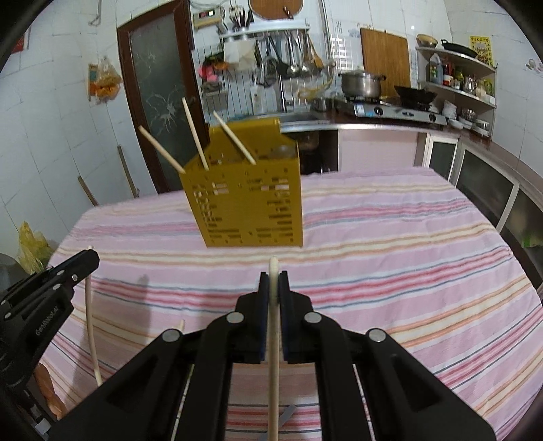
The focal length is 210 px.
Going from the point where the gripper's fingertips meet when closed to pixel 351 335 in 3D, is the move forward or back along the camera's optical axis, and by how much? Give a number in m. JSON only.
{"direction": "back", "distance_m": 0.063}

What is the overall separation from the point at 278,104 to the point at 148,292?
1.406m

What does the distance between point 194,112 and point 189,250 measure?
141.7 cm

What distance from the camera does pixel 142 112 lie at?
127.7 cm

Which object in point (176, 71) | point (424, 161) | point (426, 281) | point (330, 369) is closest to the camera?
point (330, 369)

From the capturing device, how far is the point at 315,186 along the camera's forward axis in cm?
40.4

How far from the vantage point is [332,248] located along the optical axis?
0.914ft

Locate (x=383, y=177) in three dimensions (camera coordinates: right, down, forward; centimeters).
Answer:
(24.4, -10.0, 40.7)

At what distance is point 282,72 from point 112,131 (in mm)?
1481

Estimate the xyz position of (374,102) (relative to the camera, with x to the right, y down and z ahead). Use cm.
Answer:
(57.6, -67.5, 93.6)

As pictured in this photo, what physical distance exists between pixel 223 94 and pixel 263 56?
1.299 ft

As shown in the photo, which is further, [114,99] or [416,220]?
[114,99]

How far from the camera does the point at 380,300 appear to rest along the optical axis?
20.5cm

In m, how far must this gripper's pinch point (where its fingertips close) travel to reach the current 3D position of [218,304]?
0.136

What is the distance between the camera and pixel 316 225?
1.056 ft

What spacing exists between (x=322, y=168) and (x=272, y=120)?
111.3 cm

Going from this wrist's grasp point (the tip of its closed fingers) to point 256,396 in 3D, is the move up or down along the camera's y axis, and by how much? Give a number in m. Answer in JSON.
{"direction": "down", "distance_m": 0.124}

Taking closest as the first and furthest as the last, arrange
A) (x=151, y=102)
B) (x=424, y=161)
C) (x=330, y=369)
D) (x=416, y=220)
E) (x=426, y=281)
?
(x=330, y=369) < (x=426, y=281) < (x=416, y=220) < (x=424, y=161) < (x=151, y=102)

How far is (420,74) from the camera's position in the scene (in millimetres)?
1069

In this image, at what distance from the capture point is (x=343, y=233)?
0.977 feet

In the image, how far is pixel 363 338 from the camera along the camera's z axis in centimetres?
6.4

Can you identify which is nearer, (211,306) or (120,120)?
(211,306)

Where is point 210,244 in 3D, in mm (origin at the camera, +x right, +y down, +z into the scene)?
(-96, 34, 315)

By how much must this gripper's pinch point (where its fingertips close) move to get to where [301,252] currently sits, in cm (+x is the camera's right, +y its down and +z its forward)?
(3.9, 0.4, 15.5)

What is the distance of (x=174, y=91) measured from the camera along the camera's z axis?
1214mm

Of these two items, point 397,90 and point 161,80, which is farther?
point 161,80

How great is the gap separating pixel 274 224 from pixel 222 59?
132.1 centimetres
